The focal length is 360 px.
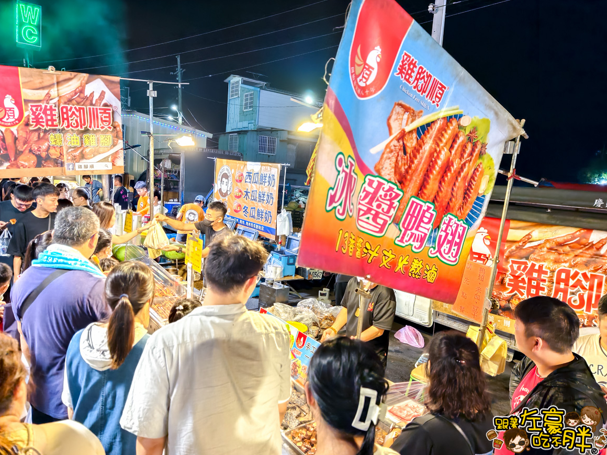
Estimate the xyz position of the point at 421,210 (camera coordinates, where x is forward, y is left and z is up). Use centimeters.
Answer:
(219, -71, 10)

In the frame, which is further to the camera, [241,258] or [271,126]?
[271,126]

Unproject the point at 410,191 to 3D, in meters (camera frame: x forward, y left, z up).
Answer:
(2.08, -0.61, 0.21)

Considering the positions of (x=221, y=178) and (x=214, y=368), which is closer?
(x=214, y=368)

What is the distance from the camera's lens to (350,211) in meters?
1.81

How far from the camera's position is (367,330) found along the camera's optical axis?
3.70m

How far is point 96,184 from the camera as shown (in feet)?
56.7

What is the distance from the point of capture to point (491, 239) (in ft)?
19.9

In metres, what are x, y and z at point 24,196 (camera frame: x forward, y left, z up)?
(4.88, 3.74, 0.42)

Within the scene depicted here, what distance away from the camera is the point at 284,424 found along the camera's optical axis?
292cm

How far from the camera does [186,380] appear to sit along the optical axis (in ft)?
5.40

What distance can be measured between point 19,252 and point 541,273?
746 cm

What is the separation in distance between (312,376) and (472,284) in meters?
5.49

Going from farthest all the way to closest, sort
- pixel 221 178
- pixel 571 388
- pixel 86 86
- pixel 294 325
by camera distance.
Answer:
pixel 221 178 → pixel 86 86 → pixel 294 325 → pixel 571 388

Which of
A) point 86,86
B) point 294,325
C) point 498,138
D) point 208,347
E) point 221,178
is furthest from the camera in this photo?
point 221,178

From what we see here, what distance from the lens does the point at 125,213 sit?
876 centimetres

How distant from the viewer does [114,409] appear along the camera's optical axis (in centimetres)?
202

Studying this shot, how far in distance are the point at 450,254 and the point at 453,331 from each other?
1.97 feet

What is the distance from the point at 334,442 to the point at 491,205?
18.6 feet

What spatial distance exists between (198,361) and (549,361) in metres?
1.97

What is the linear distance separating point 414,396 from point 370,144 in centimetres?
227

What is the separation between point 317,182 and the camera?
1.62 meters

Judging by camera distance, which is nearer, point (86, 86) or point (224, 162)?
point (86, 86)
